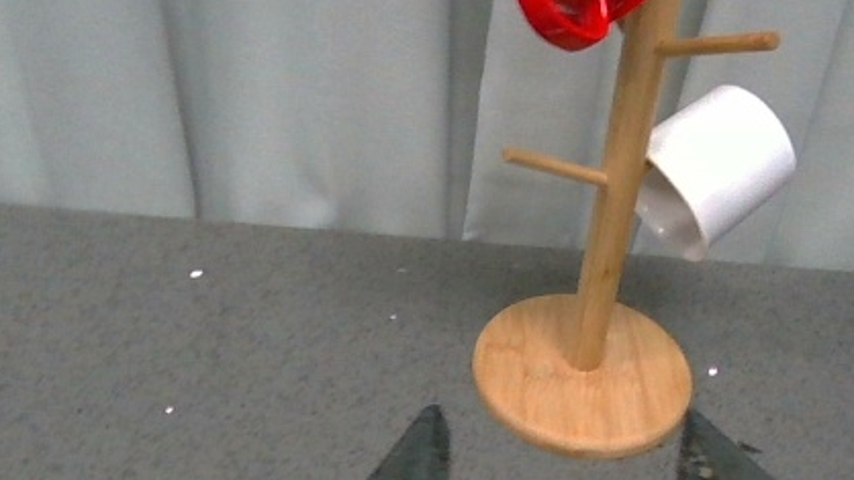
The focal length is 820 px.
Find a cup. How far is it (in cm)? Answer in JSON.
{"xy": [720, 156], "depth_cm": 40.1}
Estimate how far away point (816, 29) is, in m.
0.494
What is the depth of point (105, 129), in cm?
56.1
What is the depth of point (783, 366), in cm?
51.6
